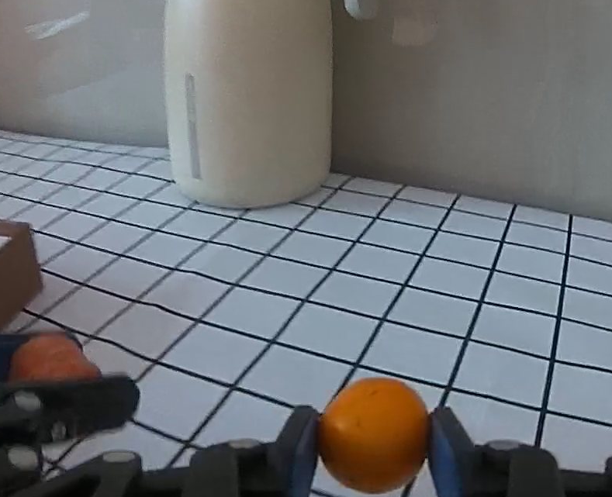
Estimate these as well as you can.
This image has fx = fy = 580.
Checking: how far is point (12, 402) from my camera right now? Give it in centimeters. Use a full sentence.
Along the camera's viewing axis, point (12, 402) is 13.2 centimeters out.
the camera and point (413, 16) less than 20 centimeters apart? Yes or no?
No.
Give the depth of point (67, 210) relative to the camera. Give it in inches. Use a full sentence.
The z-distance from the camera to point (67, 210) is 18.2 inches.
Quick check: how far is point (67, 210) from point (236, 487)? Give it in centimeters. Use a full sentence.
The estimated distance from point (236, 487) to point (67, 210) is 43.3 centimeters.
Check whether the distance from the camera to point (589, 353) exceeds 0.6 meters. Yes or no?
No.
